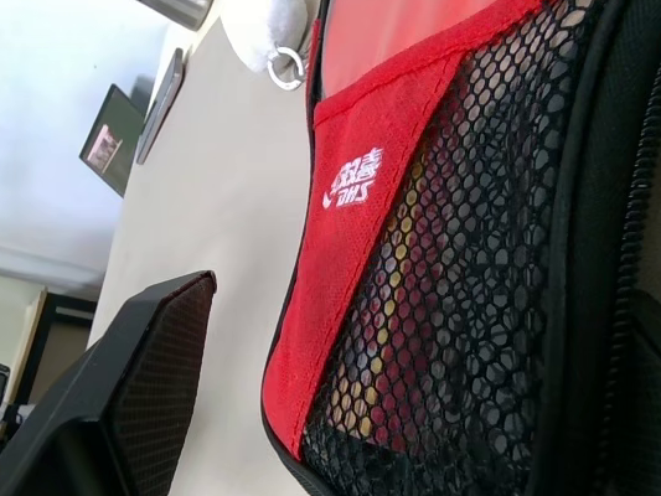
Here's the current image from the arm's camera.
> What's the depth to point 511,377? No need to be exact. Spell it out.
eight centimetres
> If you measured from the camera, would point 143,319 or point 404,153 be closer?
point 143,319
> In this image, is point 621,288 over 15 centimetres away from the camera? Answer yes or no.
no
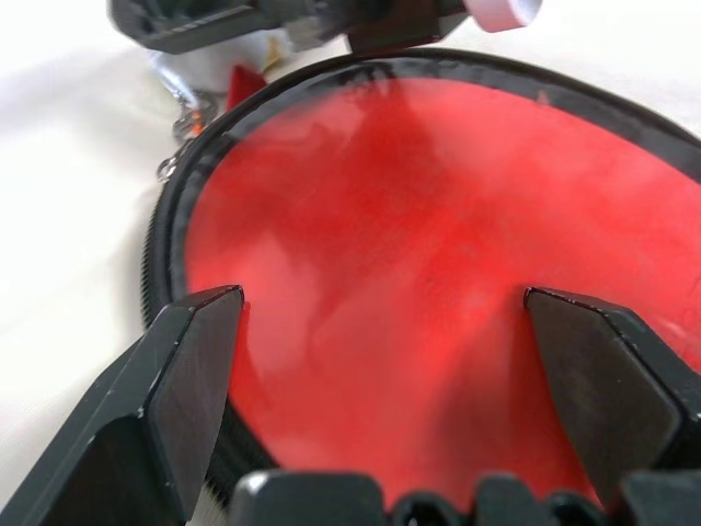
> What's the depth to point 627,250? No need to be exact. Spell it out.
twelve centimetres
> If you measured from the camera, would point 338,178 or point 159,377 be closer?
point 159,377
> In this image, is point 666,252 over 28 centimetres away from the camera? Answer yes or no.
no
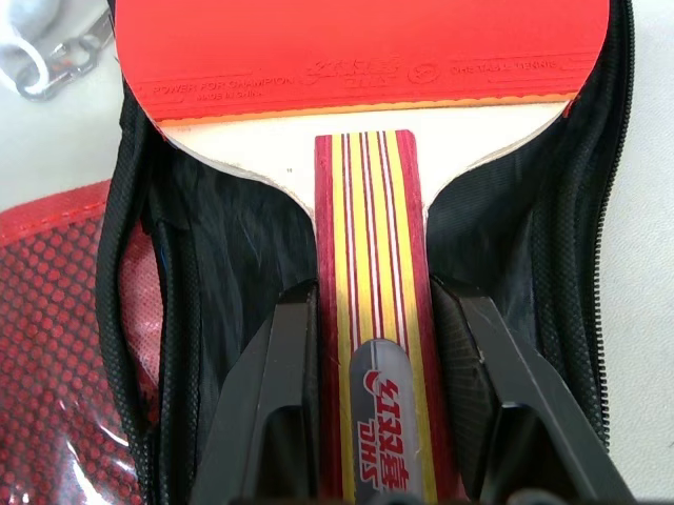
> What's the depth to point 377,168? No need to be exact. Spell it out.
ten centimetres
> If you measured from the camera, would point 399,402 or point 647,304 be closer?
point 399,402
> In this image, is point 144,195 over 22 centimetres away from the camera? Answer yes or no.
no
